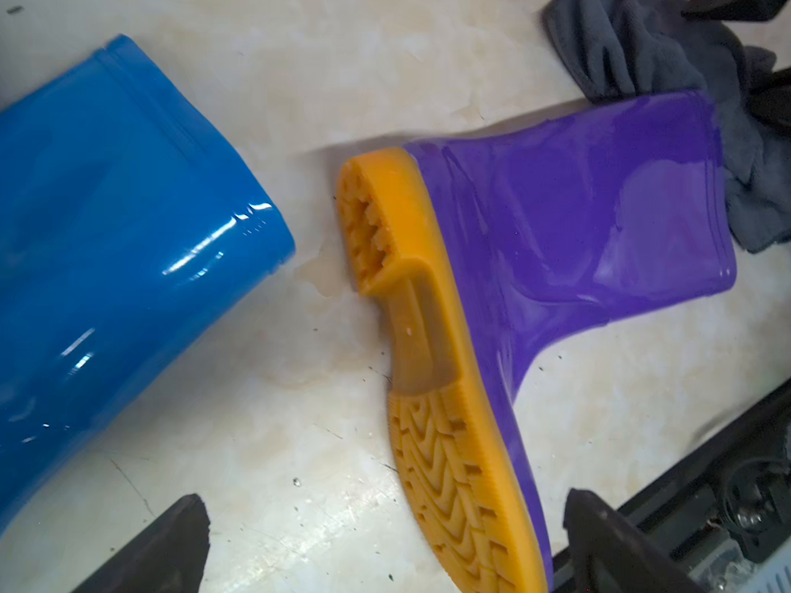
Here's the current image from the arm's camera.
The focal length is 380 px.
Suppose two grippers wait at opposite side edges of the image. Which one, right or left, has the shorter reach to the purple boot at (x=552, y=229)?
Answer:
right
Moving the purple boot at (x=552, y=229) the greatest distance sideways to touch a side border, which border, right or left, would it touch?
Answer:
left
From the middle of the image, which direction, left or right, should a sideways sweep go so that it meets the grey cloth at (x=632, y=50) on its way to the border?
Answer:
right
